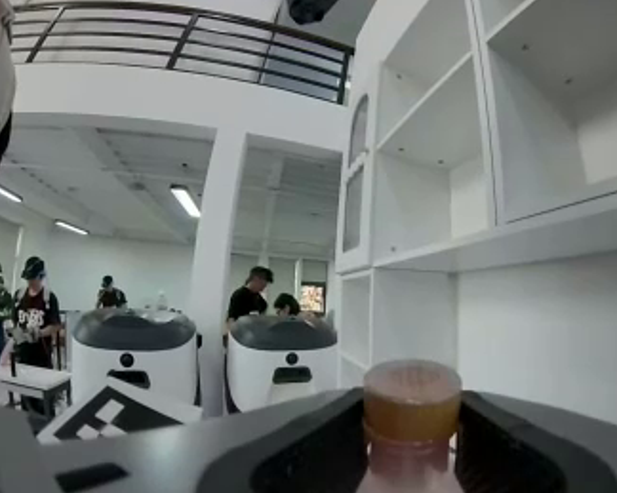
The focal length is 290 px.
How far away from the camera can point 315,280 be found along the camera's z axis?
6023 mm

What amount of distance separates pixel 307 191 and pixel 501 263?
3.202 meters

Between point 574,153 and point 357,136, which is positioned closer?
point 574,153

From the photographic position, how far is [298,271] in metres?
5.991

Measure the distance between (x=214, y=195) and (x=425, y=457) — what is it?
225.0 cm

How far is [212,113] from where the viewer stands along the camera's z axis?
228.8cm

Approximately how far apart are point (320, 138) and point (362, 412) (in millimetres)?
2505

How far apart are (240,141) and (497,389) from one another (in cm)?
230.6

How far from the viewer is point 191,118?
225.6 cm

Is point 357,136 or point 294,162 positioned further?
point 294,162

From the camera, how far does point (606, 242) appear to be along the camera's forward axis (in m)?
0.257

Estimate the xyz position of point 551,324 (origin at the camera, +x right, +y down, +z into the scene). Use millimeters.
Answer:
(456, 157, 407)

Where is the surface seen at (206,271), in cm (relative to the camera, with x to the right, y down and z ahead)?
(-69.3, 16.2, 204.0)

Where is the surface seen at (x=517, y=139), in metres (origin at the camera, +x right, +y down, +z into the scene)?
(0.279, -0.158, 0.316)

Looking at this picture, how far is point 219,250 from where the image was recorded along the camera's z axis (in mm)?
2090

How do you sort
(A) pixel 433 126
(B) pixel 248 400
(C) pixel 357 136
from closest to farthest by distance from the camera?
(A) pixel 433 126 < (C) pixel 357 136 < (B) pixel 248 400

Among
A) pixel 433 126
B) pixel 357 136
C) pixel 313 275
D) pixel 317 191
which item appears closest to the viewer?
pixel 433 126

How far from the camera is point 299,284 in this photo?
5.951 meters

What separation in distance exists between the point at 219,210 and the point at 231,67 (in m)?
1.500

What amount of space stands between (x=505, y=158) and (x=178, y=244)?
6530 mm

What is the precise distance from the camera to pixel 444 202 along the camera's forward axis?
76.6 centimetres

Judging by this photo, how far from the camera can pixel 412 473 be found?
0.254 ft

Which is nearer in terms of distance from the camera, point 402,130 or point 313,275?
point 402,130
